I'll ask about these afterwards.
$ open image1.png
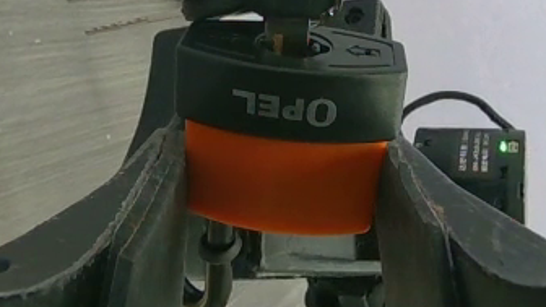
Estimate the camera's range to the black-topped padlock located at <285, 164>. roughly 12.6 centimetres
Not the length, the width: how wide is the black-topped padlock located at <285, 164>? roughly 4.4 centimetres
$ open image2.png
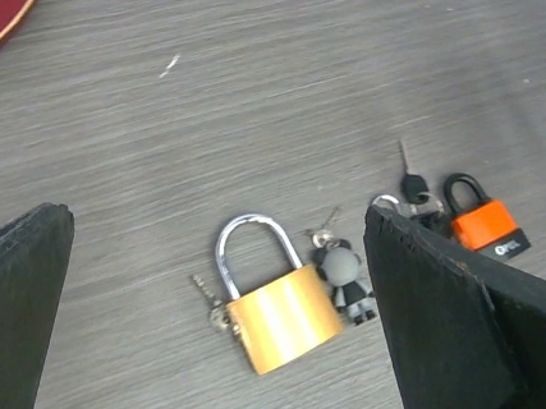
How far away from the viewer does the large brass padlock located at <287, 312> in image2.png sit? roughly 32.3 centimetres
